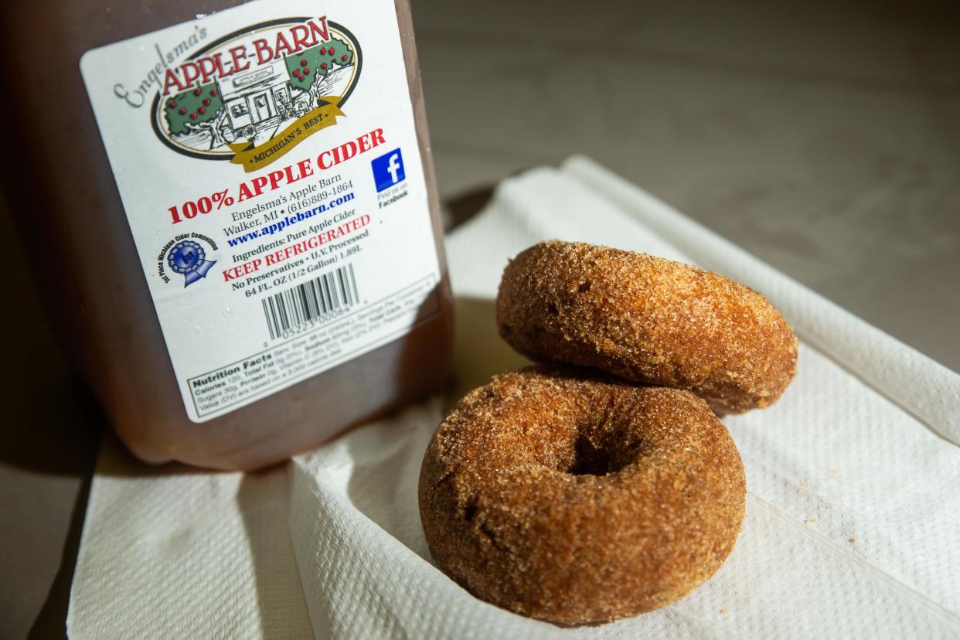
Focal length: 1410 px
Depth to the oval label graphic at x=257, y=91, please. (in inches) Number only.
14.7
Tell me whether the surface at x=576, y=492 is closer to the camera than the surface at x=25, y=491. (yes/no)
Yes
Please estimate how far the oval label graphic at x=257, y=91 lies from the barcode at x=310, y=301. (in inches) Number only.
2.6
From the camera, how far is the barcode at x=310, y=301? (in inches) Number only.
16.1
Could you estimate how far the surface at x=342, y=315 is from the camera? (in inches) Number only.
16.4
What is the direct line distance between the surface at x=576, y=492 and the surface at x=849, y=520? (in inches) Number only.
3.5
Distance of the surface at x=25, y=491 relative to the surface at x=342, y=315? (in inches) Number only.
4.8
